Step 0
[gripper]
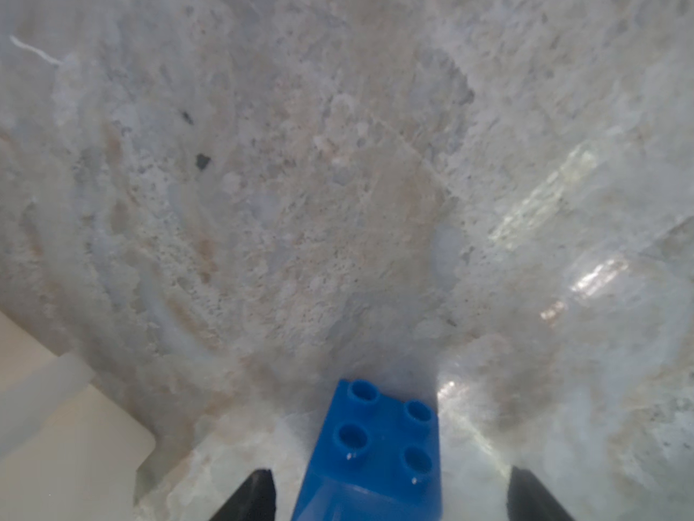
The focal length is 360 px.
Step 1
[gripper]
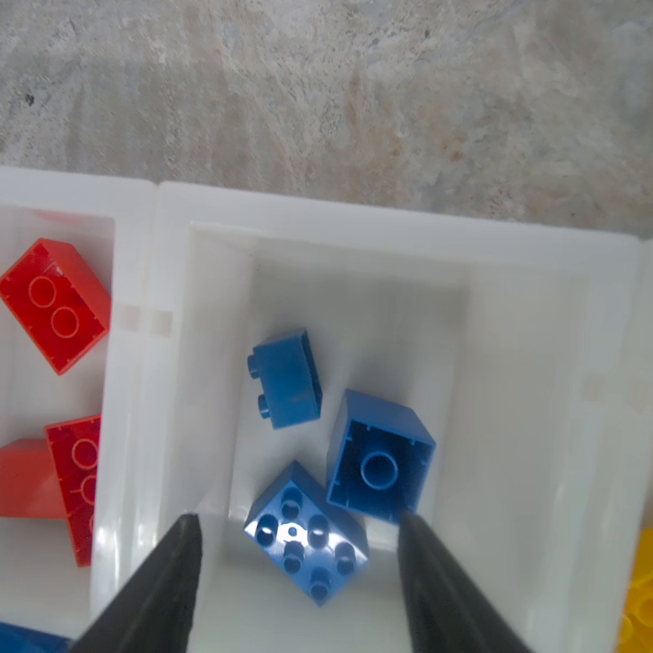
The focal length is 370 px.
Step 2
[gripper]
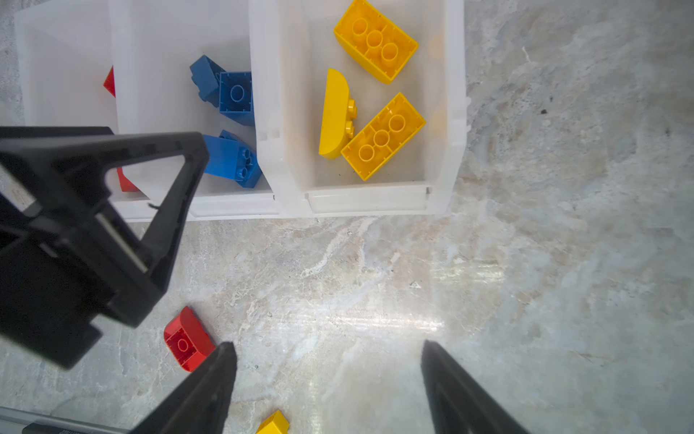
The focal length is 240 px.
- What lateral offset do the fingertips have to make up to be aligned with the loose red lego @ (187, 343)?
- Measured left/right from the fingertips, the loose red lego @ (187, 343) sits 161 mm to the left.
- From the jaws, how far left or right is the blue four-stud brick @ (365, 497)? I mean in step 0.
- The TCP must translate sideways to align with the blue four-stud brick @ (365, 497), by 8 mm to the left.
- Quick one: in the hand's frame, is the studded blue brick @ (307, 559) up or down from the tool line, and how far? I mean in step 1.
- From the hand camera's perspective, the studded blue brick @ (307, 559) is offset from the gripper centerline by 69 mm down.
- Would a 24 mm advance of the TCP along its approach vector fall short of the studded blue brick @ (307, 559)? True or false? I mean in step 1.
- True
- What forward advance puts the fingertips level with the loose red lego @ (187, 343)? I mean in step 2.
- The approach depth from the fingertips to the loose red lego @ (187, 343) is about 116 mm.
